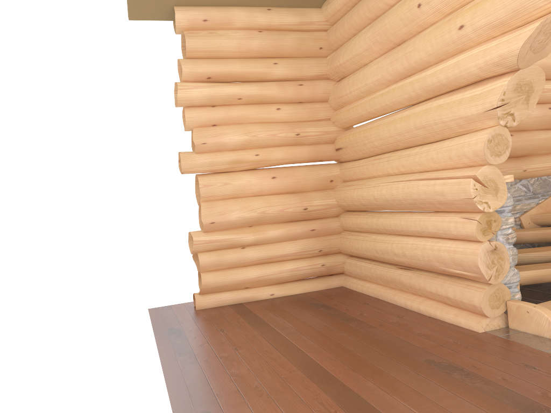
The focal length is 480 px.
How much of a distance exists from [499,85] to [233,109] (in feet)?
12.5

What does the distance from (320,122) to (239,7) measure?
6.87 ft

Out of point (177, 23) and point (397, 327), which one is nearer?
point (397, 327)

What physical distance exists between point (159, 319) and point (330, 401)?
12.1 feet

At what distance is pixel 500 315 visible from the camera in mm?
4745

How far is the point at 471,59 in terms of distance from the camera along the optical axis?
448 centimetres

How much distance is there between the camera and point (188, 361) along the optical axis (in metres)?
4.69

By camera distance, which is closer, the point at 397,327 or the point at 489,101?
the point at 489,101

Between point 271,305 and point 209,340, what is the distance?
154 centimetres

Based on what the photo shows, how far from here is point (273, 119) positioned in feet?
23.8

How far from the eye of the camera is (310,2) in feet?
24.3

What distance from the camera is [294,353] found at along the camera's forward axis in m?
4.61

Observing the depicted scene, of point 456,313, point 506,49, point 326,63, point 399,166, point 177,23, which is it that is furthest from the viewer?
point 326,63

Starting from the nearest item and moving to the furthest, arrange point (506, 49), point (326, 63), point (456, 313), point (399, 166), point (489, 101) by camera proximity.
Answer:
point (506, 49) < point (489, 101) < point (456, 313) < point (399, 166) < point (326, 63)

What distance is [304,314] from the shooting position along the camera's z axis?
6034mm

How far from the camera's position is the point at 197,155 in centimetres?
694

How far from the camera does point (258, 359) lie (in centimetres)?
455

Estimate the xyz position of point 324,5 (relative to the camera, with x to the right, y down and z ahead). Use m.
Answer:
(0.76, -3.13, 7.40)

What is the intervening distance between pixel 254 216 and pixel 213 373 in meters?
3.11

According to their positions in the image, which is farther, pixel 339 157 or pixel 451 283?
pixel 339 157

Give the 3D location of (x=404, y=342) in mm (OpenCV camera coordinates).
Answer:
(1247, 1315, 4618)

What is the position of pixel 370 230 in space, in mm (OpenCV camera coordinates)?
(1337, 345, 6719)

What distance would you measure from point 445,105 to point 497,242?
1.51 metres
